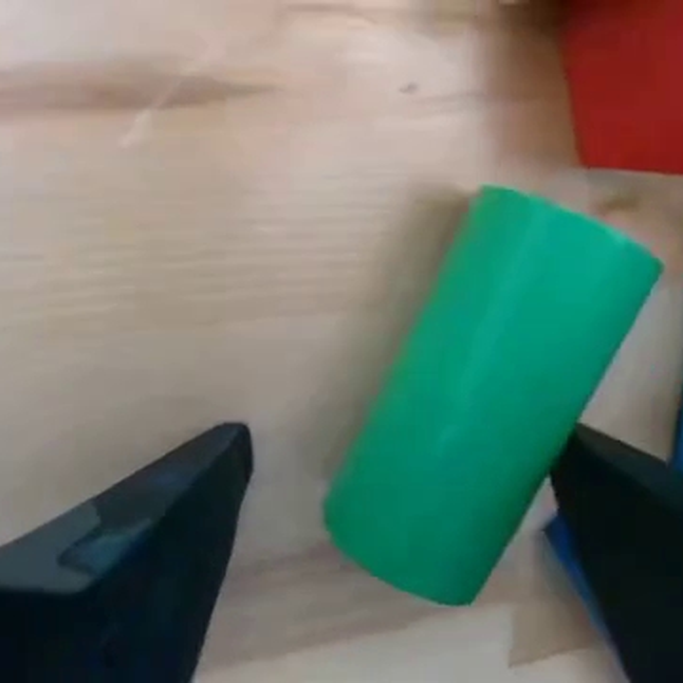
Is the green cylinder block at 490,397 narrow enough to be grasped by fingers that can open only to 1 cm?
no
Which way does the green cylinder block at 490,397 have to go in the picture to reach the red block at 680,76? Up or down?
up
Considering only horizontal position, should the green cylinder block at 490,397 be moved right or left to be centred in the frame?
left
